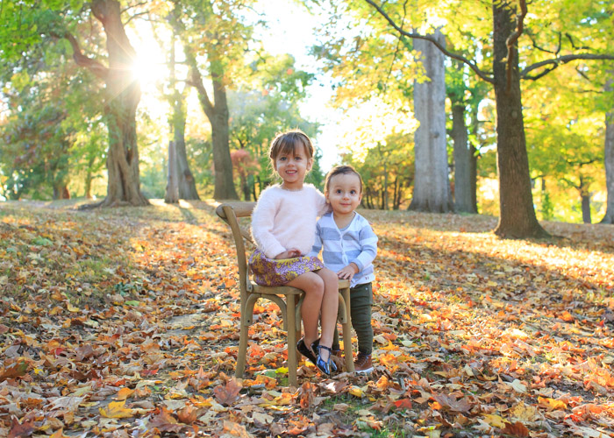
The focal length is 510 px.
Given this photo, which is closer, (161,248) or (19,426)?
(19,426)

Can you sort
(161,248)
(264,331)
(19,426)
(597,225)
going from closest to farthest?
(19,426) < (264,331) < (161,248) < (597,225)

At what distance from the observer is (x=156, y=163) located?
51.5 m

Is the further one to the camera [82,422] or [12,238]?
[12,238]

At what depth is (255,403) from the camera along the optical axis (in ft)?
9.84

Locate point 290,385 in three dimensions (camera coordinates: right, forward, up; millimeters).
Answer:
(-104, 3264, -1067)

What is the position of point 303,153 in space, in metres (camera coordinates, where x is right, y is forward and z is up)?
(-0.03, 3.43, 0.44)

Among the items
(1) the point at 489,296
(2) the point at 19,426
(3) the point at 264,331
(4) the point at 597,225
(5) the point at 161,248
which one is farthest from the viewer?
(4) the point at 597,225

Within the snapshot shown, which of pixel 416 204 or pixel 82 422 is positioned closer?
pixel 82 422

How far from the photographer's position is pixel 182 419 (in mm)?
2732

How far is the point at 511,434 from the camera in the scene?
2.67 metres

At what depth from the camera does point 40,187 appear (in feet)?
135

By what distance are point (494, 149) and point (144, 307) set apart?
26744 mm

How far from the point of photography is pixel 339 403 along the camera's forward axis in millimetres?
3002

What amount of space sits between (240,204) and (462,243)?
807cm

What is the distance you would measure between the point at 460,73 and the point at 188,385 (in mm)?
19648

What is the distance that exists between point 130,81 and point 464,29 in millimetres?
10794

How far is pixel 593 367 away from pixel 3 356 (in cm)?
430

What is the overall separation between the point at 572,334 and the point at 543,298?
1.50m

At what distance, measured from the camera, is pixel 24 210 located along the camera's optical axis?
1268 centimetres

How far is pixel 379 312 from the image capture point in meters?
5.29

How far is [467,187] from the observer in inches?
869

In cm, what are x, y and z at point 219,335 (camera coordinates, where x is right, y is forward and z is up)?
(-79, 460, -105)
